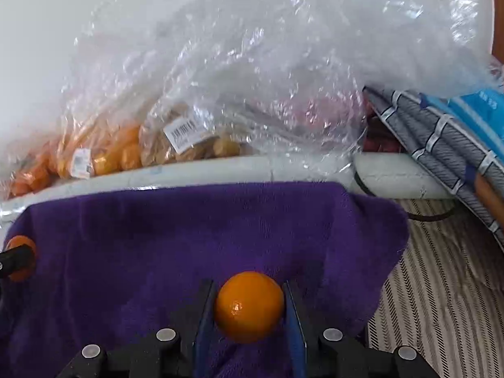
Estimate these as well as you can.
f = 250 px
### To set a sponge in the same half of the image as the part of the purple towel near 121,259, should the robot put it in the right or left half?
left

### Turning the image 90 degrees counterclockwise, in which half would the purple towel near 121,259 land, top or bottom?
bottom

